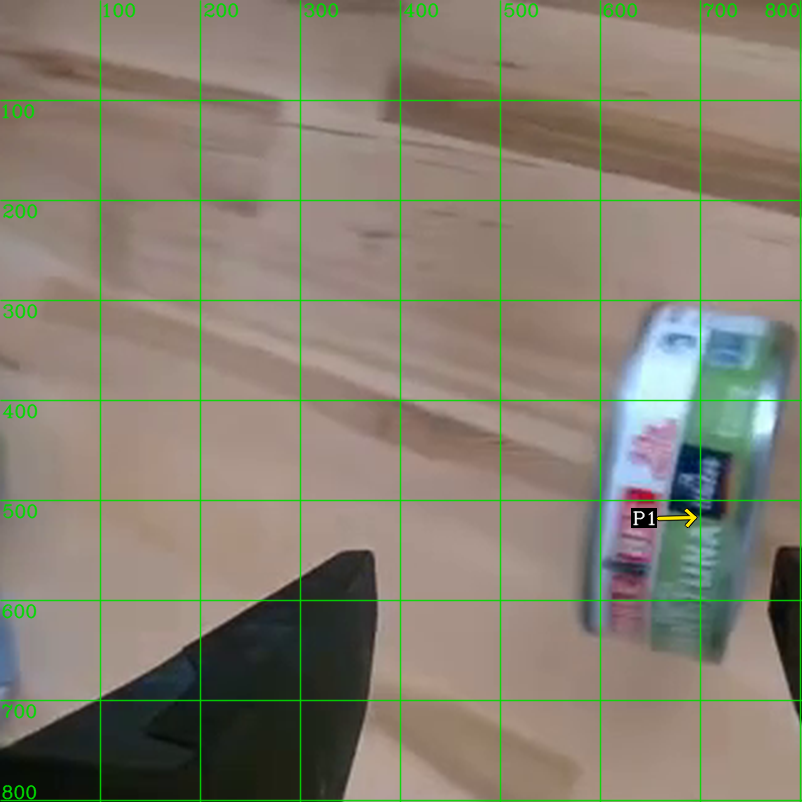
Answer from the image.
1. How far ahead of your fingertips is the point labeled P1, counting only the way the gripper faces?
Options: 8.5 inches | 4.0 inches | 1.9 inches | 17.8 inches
1.9 inches
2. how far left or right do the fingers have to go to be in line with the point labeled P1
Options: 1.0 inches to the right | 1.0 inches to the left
1.0 inches to the right
